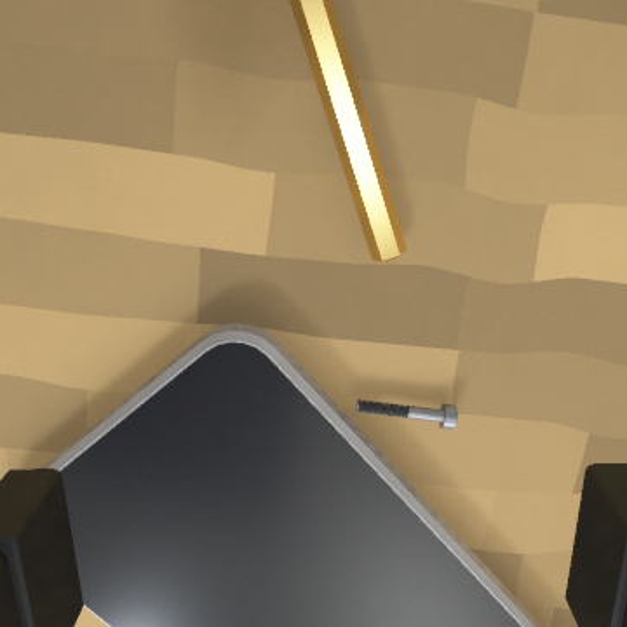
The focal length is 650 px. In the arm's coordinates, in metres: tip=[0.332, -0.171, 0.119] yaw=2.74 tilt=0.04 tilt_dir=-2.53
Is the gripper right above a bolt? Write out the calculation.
Bolt: pixel (413, 411)
Spot straight below the gripper: (322, 385)
Error right in the image ~ 0.019 m
Error up in the image ~ -0.005 m
Image right, in the arm's axes = (cos(yaw), sin(yaw)) = (cos(2.74), sin(2.74)) = (-0.920, 0.391)
Image up, in the arm's axes = (-sin(yaw), cos(yaw)) = (-0.391, -0.920)
Move = error right * image right + error up * image up = 0.019 * (-0.920, 0.391) + (-0.005) * (-0.391, -0.920) = (-0.016, 0.012) m
Goal = tip + move = (0.332, -0.171) + (-0.016, 0.012) = (0.316, -0.159) m
Length of the move = sqrt((-0.016)**2 + 0.012**2) = 0.02000 m
Lined up (within 0.02 m)? 0.02000 >= 0.02, so no
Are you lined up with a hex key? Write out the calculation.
Hex key: pixel (349, 126)
Spot straight below the gripper: (322, 385)
Error right in the image ~ 0.005 m
Error up in the image ~ 0.057 m
Image right, in the arm's axes = (cos(yaw), sin(yaw)) = (cos(2.74), sin(2.74)) = (-0.920, 0.391)
Image up, in the arm's axes = (-sin(yaw), cos(yaw)) = (-0.391, -0.920)
Move = error right * image right + error up * image up = 0.005 * (-0.920, 0.391) + 0.057 * (-0.391, -0.920) = (-0.027, -0.050) m
Goal = tip + move = (0.332, -0.171) + (-0.027, -0.050) = (0.305, -0.221) m
Length of the move = sqrt((-0.027)**2 + (-0.050)**2) = 0.057 m
Lined up (within 0.02 m)? 0.057 >= 0.02, so no
